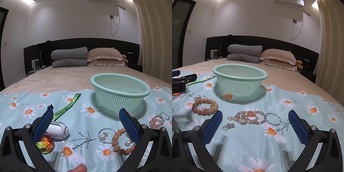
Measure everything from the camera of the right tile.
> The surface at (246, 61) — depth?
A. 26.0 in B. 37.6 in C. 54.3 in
C
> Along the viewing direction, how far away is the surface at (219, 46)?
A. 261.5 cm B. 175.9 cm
B
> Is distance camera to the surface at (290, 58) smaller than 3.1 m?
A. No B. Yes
B
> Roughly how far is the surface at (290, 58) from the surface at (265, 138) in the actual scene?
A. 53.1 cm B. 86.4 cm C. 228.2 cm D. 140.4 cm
D
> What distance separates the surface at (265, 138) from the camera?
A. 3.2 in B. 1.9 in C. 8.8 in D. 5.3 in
D
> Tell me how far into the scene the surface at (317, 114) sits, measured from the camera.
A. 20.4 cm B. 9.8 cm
A
